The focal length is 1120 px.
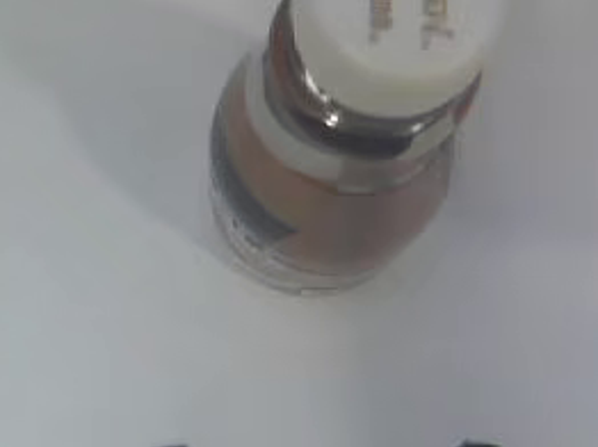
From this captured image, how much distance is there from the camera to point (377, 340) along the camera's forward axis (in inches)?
12.81

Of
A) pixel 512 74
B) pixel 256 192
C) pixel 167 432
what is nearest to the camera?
pixel 256 192

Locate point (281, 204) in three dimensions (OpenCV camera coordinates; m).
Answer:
(-0.004, -0.004, 0.236)

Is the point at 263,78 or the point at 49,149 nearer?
the point at 263,78

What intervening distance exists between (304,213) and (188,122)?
0.11 meters

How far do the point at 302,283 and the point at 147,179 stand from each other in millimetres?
60

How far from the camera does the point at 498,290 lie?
1.085ft

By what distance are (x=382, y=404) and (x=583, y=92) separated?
114 millimetres

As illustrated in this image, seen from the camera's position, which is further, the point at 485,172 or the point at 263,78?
the point at 485,172

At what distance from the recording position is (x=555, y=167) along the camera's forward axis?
339 millimetres

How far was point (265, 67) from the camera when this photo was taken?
20.4 cm

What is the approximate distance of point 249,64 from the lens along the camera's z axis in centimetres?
22.8

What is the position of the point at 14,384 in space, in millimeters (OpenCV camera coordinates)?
(-80, 45, 315)

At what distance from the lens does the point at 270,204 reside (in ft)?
0.78

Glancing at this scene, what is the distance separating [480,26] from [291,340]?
0.555ft

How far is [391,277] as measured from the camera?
0.33 metres

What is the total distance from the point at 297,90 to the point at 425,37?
0.03 meters

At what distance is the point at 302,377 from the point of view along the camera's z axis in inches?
12.67

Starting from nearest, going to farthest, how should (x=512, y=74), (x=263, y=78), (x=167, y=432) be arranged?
(x=263, y=78) < (x=167, y=432) < (x=512, y=74)

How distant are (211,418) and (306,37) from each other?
6.65 inches

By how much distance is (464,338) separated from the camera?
12.88 inches

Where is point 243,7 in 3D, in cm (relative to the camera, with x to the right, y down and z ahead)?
(-1.7, -6.5, 34.1)

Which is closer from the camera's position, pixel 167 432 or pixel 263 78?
pixel 263 78
